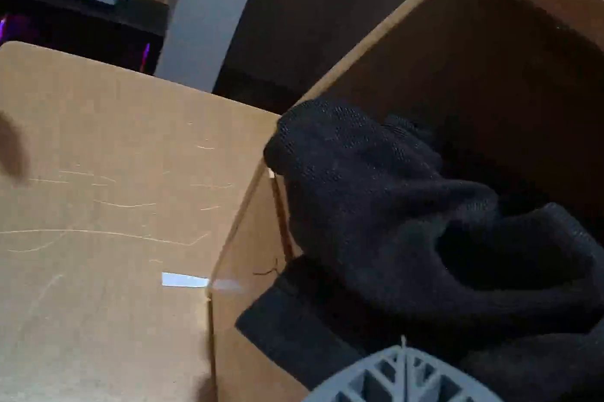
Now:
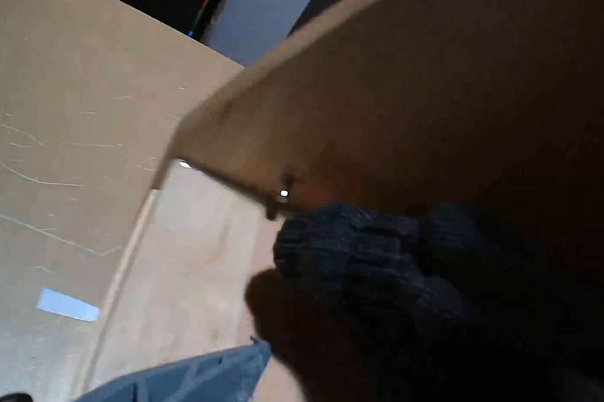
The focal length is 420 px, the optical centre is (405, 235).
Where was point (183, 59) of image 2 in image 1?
[182, 101]
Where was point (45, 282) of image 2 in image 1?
[162, 269]
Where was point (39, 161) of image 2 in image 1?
[119, 192]
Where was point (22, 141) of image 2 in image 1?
[99, 181]
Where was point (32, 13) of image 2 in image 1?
[55, 87]
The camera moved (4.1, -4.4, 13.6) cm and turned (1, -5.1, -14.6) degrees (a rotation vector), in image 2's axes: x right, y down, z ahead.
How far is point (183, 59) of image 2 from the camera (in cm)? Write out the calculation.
In image 1: (182, 101)
Lens distortion: too large to triangulate
Estimated depth ~ 42.9 cm
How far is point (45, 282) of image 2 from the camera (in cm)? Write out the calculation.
In image 1: (162, 269)
Lens distortion: too large to triangulate
Estimated depth ~ 23.1 cm
